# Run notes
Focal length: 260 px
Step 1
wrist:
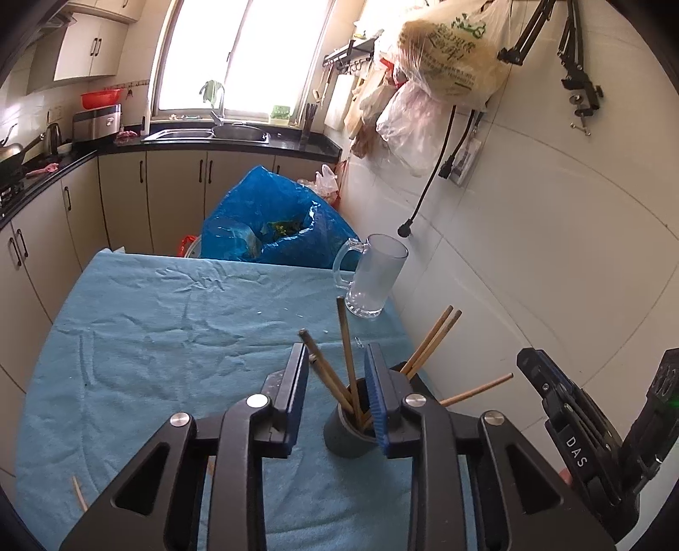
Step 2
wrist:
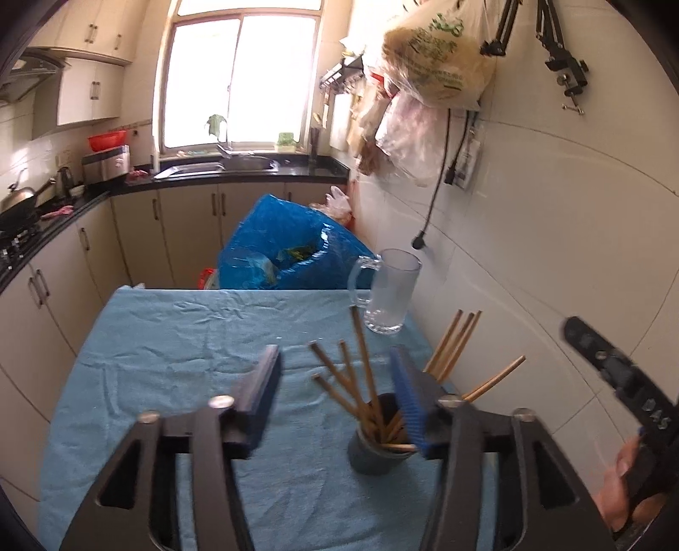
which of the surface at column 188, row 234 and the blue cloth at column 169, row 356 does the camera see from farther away The surface at column 188, row 234
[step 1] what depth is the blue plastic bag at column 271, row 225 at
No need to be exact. Approximately 0.79 m
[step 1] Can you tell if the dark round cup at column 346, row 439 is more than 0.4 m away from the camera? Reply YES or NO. NO
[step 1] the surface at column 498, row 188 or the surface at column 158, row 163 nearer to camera The surface at column 498, row 188
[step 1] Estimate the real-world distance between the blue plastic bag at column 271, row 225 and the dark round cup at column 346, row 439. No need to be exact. Approximately 0.68 m
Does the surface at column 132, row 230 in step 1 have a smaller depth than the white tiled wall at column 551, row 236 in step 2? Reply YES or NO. NO
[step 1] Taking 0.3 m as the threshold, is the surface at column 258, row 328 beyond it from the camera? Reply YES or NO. YES
